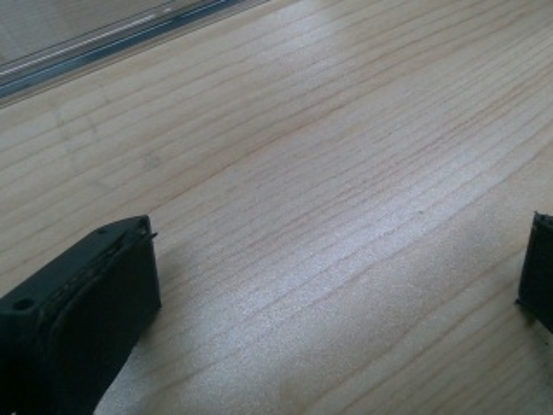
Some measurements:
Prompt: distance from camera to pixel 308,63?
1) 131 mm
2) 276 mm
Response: 1)

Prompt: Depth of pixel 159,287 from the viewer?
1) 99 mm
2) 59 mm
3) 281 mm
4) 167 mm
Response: 1)

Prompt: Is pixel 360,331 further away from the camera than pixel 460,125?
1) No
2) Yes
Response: 1)

